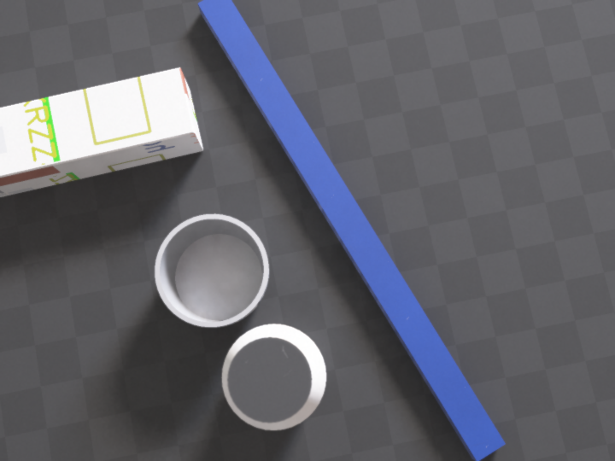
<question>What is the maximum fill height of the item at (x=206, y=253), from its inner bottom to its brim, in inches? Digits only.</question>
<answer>1.2</answer>
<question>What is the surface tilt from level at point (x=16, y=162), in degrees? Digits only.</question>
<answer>0</answer>
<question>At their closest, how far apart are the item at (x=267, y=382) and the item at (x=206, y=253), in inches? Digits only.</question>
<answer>0.4</answer>
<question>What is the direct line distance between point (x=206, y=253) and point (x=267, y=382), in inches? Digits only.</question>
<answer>5.7</answer>
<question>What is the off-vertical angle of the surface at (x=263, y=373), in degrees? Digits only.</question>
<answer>90</answer>
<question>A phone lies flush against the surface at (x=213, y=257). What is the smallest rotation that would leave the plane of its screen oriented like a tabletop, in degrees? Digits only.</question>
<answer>0</answer>
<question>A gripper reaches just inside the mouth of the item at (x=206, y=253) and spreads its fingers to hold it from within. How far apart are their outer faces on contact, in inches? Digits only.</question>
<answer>2.0</answer>
